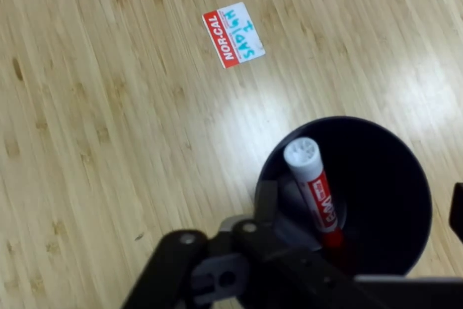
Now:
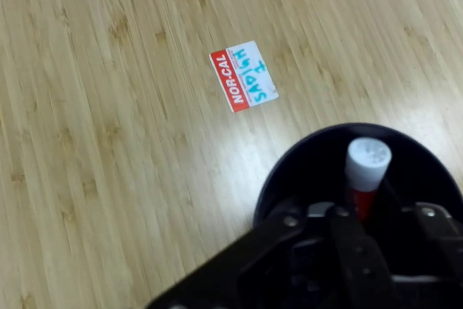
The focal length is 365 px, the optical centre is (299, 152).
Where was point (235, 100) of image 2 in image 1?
[226, 57]
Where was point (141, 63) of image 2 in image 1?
[142, 24]
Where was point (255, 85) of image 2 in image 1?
[244, 43]
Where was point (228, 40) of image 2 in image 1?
[219, 2]
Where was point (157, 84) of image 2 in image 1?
[156, 43]
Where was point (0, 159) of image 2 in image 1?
[25, 110]
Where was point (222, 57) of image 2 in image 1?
[214, 18]
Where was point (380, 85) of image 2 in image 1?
[358, 42]
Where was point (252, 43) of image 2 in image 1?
[241, 4]
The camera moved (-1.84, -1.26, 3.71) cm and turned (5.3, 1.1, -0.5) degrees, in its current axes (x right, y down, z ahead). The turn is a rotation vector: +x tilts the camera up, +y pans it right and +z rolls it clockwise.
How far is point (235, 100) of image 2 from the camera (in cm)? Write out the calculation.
Same point in image 1: (226, 57)
Lens distortion: small
Without the rotation = (226, 57) rotated by (-5.3, -1.1, 0.5) degrees = (221, 91)
Disparity in x = 221 - 235 = -14 px
Pixels from centre = 221 - 299 = -78 px
Depth = (focal length · move right - pixels from centre · move ahead) / disparity = (365 · (-1.84) - (-78) · 3.71) / (-14) = (-671.6 - (-289.38)) / (-14) = -382.22 / (-14) = 27.3 cm
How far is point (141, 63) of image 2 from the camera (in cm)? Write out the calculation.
Same point in image 1: (142, 24)
Lens distortion: small
Without the rotation = (142, 24) rotated by (-5.3, -1.1, 0.5) degrees = (139, 59)
Disparity in y = 59 - 63 = -4 px, too small to triangulate
Depth ≈ 26.4 cm
